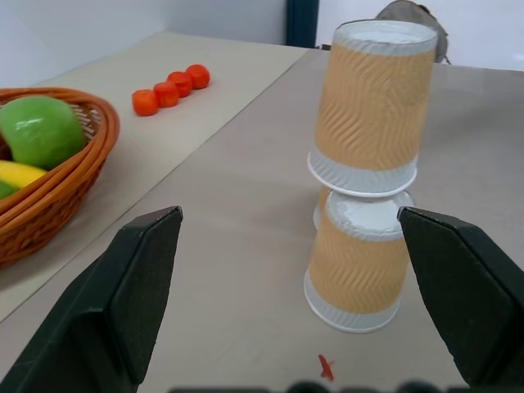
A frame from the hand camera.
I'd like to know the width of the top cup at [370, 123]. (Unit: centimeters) 5.2 cm.
